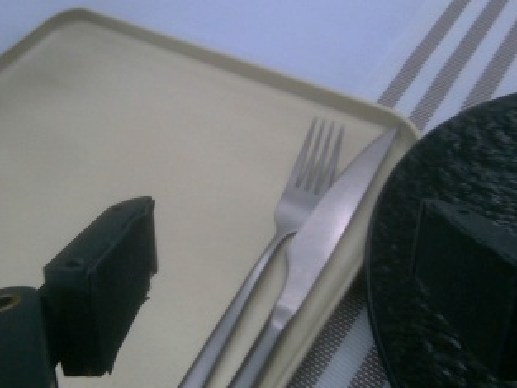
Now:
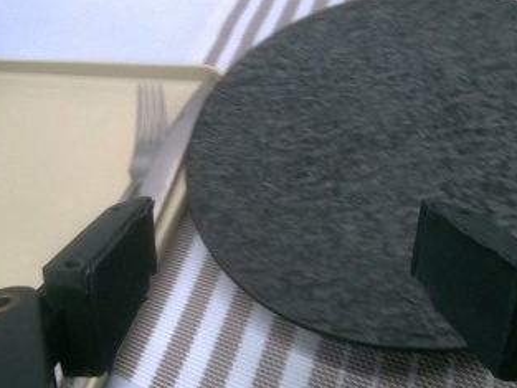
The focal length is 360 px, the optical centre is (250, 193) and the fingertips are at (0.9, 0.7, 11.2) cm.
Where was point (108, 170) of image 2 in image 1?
[249, 203]
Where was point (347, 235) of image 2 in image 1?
out of view
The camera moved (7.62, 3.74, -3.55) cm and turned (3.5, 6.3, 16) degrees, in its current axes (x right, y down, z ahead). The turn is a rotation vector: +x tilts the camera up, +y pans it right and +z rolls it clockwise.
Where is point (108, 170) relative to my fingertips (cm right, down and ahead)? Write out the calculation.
Same point in image 1: (249, 203)
Lens distortion: small
Without the rotation = (249, 203) rotated by (-3.5, -6.3, -16) degrees = (216, 230)
Disparity in x = 216 - 108 = 108 px
Pixels from centre = 216 - 250 = -34 px
Depth = (focal length * move right - pixels from centre * move ahead) / disparity = (360 * 7.62 - (-34) * (-3.55)) / 108 = (2743.2 - 120.7) / 108 = 2622.5 / 108 = 24.3 cm
Right of the camera = (x - centre x) * depth / focal length = (108 - 250) * 24.3 / 360 = -9.6 cm
Down from the camera = (y - centre y) * depth / focal length = (170 - 193) * 24.3 / 360 = -1.6 cm
Offset = (right, down, depth) - fingertips = (-9.6, -1.6, 24.3) - (0.9, 0.7, 11.2) = (-10.5, -2.3, 13.1) cm
Between the fingers? no
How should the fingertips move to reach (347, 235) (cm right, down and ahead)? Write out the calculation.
Same point in image 1: out of view, so can't triangulate
Estimated depth ~ 16.3 cm
Right of the camera = (x - centre x) * depth / focal length = (347 - 250) * 16.3 / 360 = 4.4 cm
Down from the camera = (y - centre y) * depth / focal length = (235 - 193) * 16.3 / 360 = 1.9 cm
Offset = (right, down, depth) - fingertips = (4.4, 1.9, 16.3) - (0.9, 0.7, 11.2) = (3.5, 1.2, 5.1) cm
Between the fingers? no
